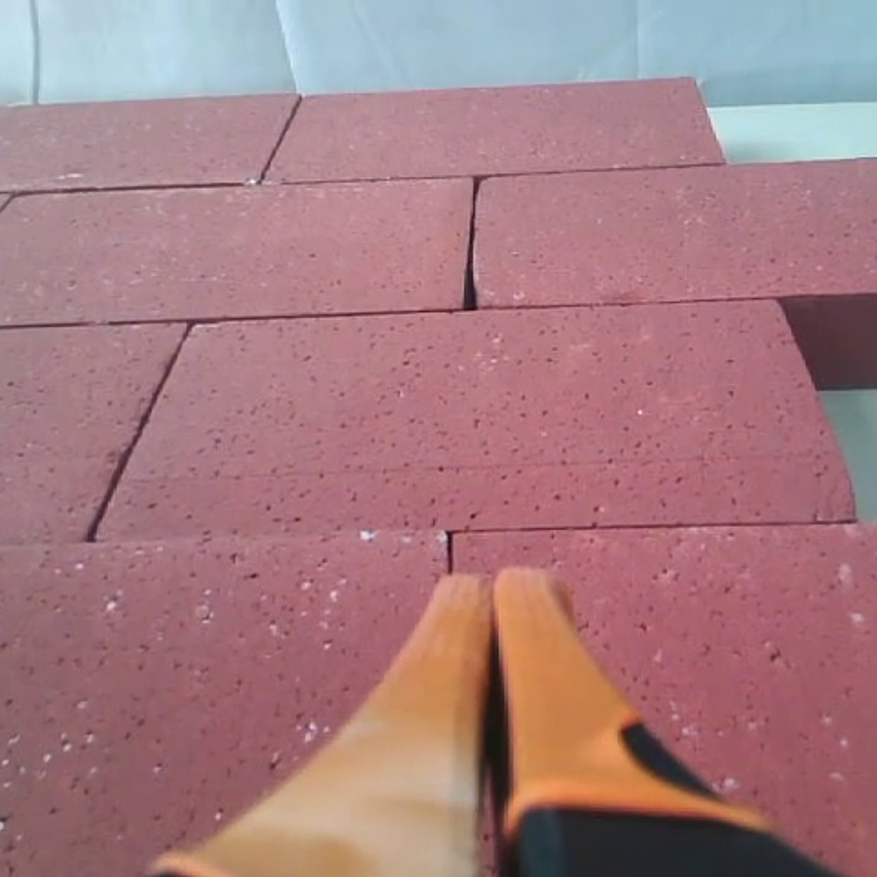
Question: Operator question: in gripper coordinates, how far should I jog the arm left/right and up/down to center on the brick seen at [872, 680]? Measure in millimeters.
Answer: 96 right, 76 down

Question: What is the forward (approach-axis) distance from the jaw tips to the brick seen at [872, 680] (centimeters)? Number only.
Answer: 9.0

